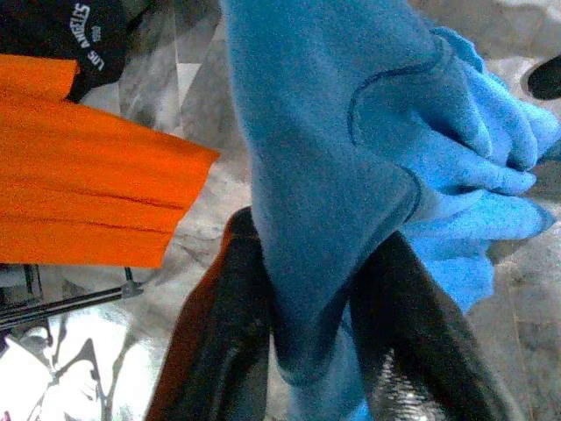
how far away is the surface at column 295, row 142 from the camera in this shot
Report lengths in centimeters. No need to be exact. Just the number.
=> 6
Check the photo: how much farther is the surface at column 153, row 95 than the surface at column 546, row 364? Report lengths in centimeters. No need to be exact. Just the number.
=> 50
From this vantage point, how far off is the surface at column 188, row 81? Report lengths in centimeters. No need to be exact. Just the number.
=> 101
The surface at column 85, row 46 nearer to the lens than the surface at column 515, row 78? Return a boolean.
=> False
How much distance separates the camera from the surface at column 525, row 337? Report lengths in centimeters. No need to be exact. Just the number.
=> 61
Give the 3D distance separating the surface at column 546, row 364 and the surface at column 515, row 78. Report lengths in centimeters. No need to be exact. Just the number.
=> 49
